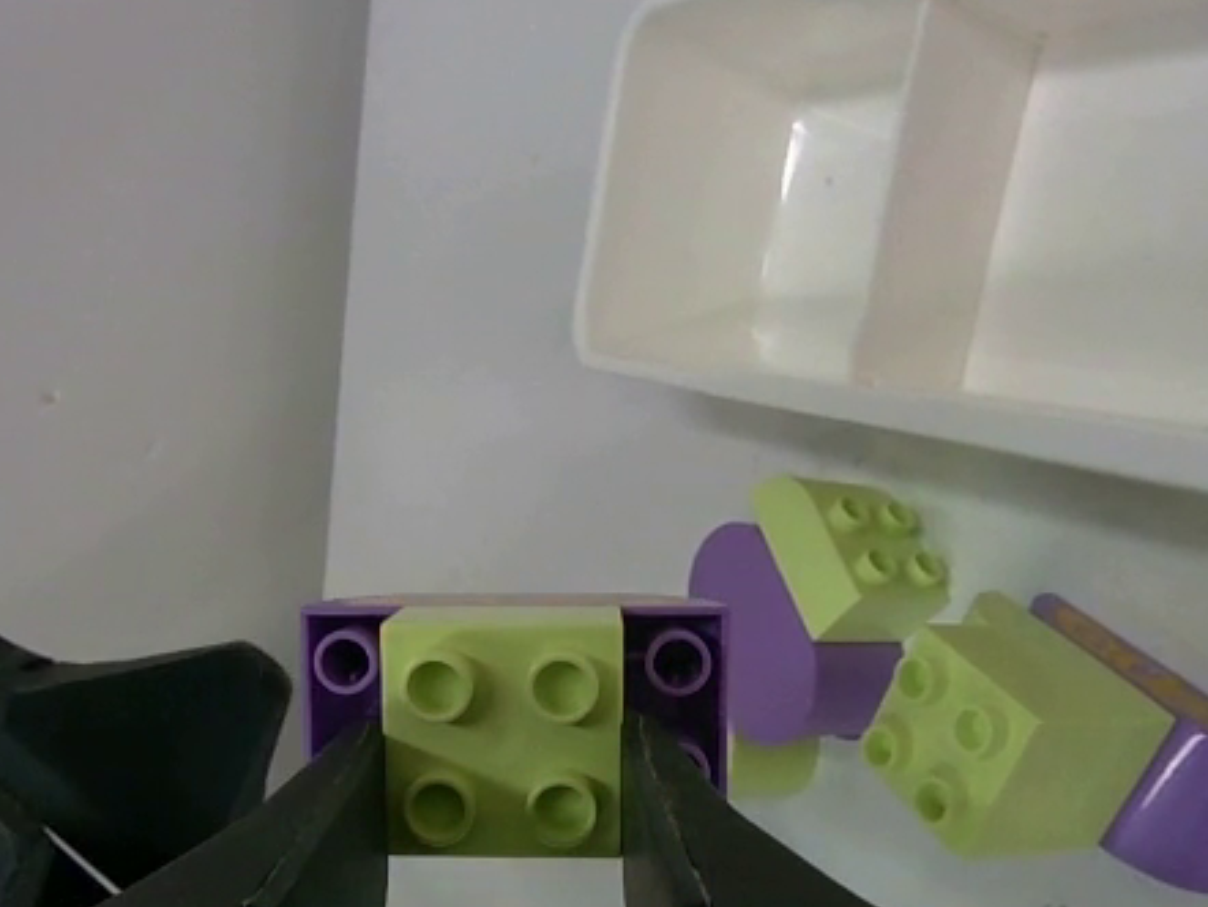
Input: If you counted objects on each side of the photo's vertical midline, which side's count, left or right, would include the slanted yellow-green block at (1007, 736)?
(A) right
(B) left
Output: A
Input: To shift a digital zoom from framing the yellow-green brick at (501, 695) to framing the slanted yellow-green block at (1007, 736), which horizontal direction must the view pan in the image, right or left?
(A) right
(B) left
Output: A
